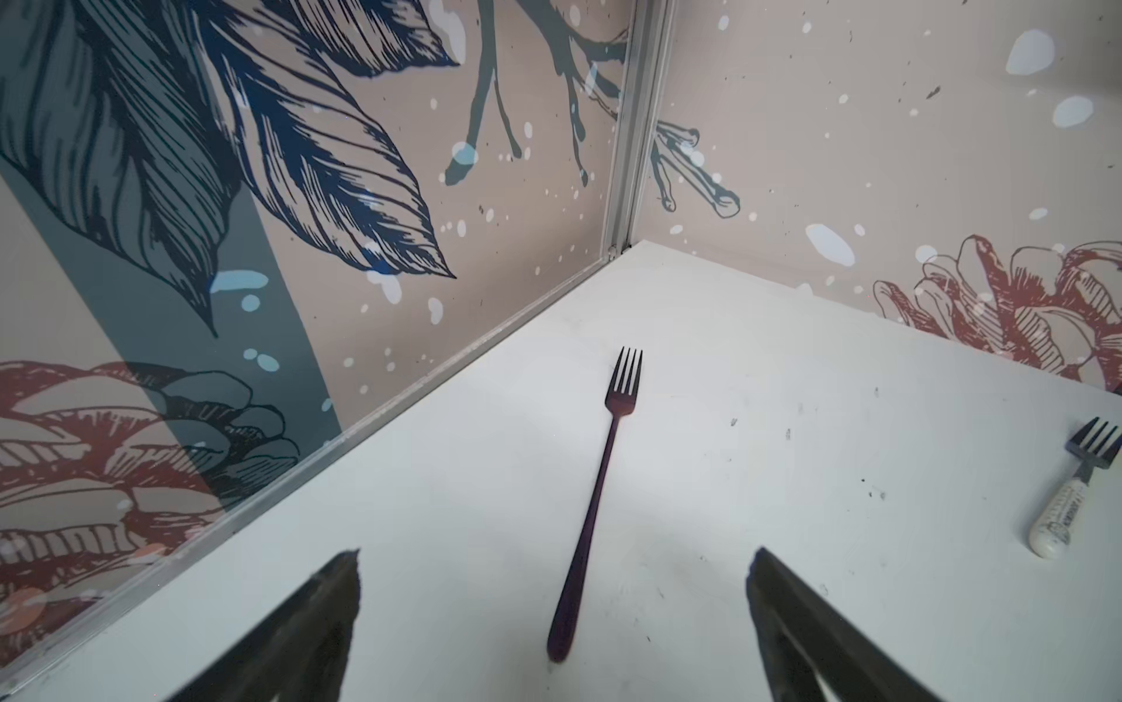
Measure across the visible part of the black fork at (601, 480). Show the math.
Actual size ≈ 23.6 cm
Endpoints: (557, 663), (633, 349)
Size in the image = √((633 - 557)² + (663 - 349)²) = 323 px
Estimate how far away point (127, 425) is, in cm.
21.5
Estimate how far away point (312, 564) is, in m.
0.209
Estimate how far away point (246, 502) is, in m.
0.282
